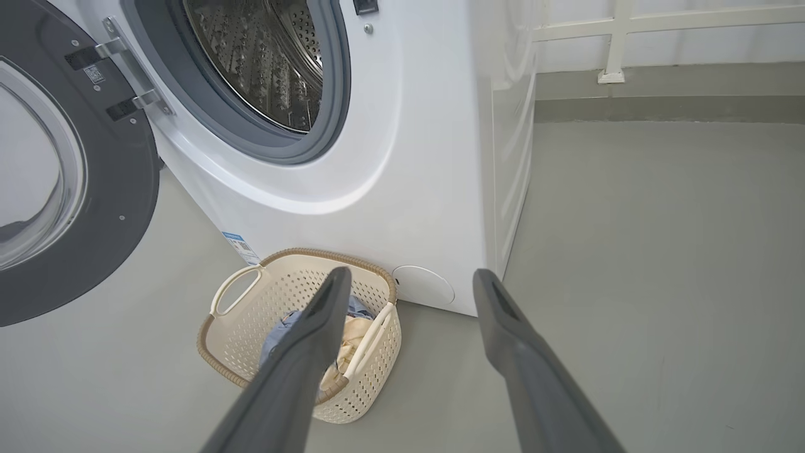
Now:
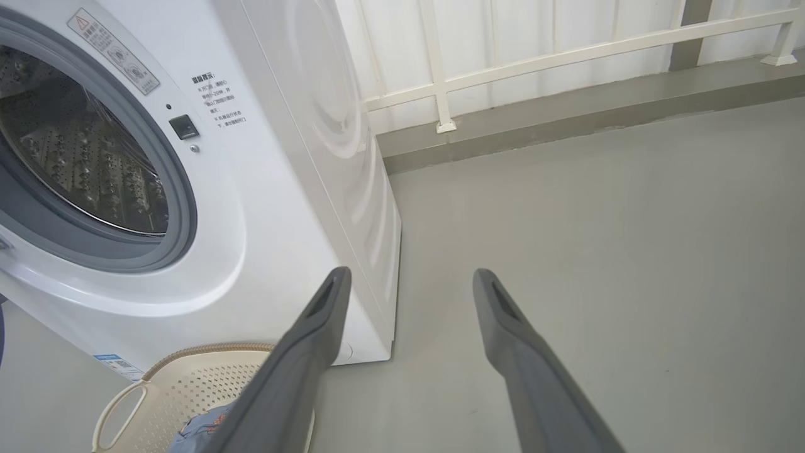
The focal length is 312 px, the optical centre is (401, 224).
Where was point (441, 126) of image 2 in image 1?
[606, 75]
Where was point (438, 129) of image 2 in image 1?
[600, 79]
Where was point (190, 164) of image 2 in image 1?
[357, 49]
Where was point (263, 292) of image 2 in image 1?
[389, 213]
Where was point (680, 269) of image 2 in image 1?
out of view
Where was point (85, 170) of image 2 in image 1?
[242, 56]
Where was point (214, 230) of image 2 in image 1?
[358, 134]
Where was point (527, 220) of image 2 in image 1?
[697, 213]
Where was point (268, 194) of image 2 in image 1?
[433, 100]
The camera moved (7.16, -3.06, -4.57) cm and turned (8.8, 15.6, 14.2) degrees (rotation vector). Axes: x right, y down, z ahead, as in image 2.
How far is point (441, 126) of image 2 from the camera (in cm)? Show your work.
Match in image 1: (606, 75)
Lens distortion: small
With the camera's turn undone = (606, 75) rotated by (-8.8, -15.6, -14.2) degrees = (464, 114)
Parallax in x = 464 - 441 = 23 px
Pixels from centre = 464 - 401 = 63 px
Depth = (focal length * move right - pixels from centre * move ahead) / parallax = (312 * 7.16 - 63 * (-4.57)) / 23 = (2233.92 - (-287.91)) / 23 = 2521.83 / 23 = 109.6 cm
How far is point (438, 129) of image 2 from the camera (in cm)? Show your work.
Match in image 1: (600, 79)
Lens distortion: small
With the camera's turn undone = (600, 79) rotated by (-8.8, -15.6, -14.2) degrees = (461, 118)
Parallax in x = 461 - 438 = 23 px
Pixels from centre = 461 - 401 = 60 px
Depth = (focal length * move right - pixels from centre * move ahead) / parallax = (312 * 7.16 - 60 * (-4.57)) / 23 = (2233.92 - (-274.2)) / 23 = 2508.12 / 23 = 109.0 cm
